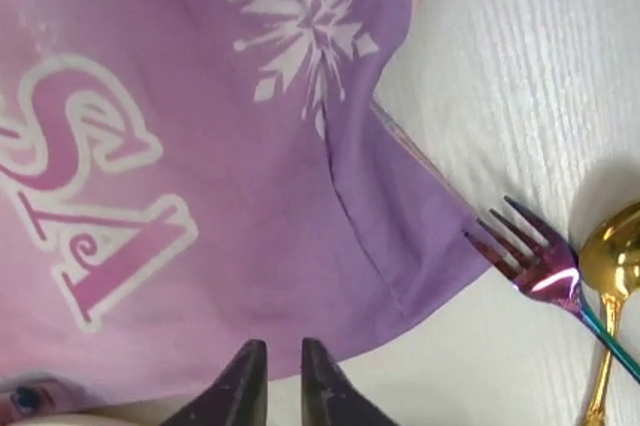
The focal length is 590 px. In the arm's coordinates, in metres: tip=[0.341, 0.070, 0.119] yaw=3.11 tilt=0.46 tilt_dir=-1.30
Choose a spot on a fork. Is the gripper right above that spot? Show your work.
Fork: pixel (545, 275)
Where the gripper would land: (321, 217)
Offset right in the picture ≈ 0.090 m
Offset up in the picture ≈ -0.020 m
Picture right, in the arm's axes = (cos(yaw), sin(yaw)) = (cos(3.11), sin(3.11)) = (-1.000, 0.032)
Picture up, in the arm's axes = (-sin(yaw), cos(yaw)) = (-0.032, -1.000)
Move = offset right × picture right + offset up × picture up = 0.090 × (-1.000, 0.032) + (-0.020) × (-0.032, -1.000) = (-0.089, 0.023) m
Goal = tip + move = (0.341, 0.070) + (-0.089, 0.023) = (0.252, 0.093) m
Distance to move = √((-0.089)² + 0.023²) = 0.092 m
Lined up (within 0.02 m)? 0.092 ≥ 0.02, so no
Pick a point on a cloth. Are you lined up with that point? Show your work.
Cloth: pixel (112, 160)
Where the gripper would land: (321, 217)
Offset right in the picture ≈ -0.086 m
Offset up in the picture ≈ 0.019 m
Picture right, in the arm's axes = (cos(yaw), sin(yaw)) = (cos(3.11), sin(3.11)) = (-1.000, 0.032)
Picture up, in the arm's axes = (-sin(yaw), cos(yaw)) = (-0.032, -1.000)
Move = offset right × picture right + offset up × picture up = -0.086 × (-1.000, 0.032) + 0.019 × (-0.032, -1.000) = (0.085, -0.022) m
Goal = tip + move = (0.341, 0.070) + (0.085, -0.022) = (0.426, 0.048) m
Distance to move = √(0.085² + (-0.022)²) = 0.088 m
Lined up (within 0.02 m)? 0.088 ≥ 0.02, so no
